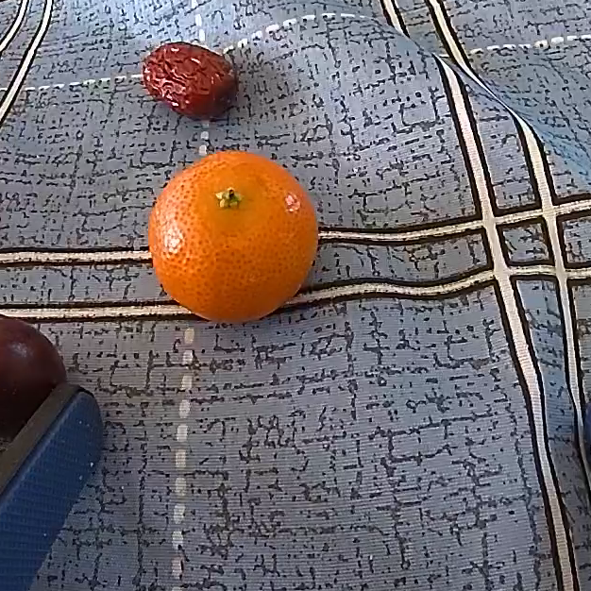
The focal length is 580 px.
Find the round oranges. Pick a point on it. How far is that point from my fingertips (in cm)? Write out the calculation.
Where the fingertips would meet: pixel (348, 384), depth ≈ 12.9 cm
Round oranges: pixel (231, 235), depth ≈ 10.8 cm
Ahead = object depth - fingertip depth = 10.8 - 12.9 = -2.1 cm
Right of the fingertips ≈ -2.2 cm
Down from the fingertips ≈ -3.4 cm
Total distance = √(ahead² + right² + down²) = √((-2.1)² + (-2.2)² + (-3.4)²) = 4.6 cm
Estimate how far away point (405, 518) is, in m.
0.096
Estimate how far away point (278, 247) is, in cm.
11.1
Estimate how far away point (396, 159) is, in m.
0.146
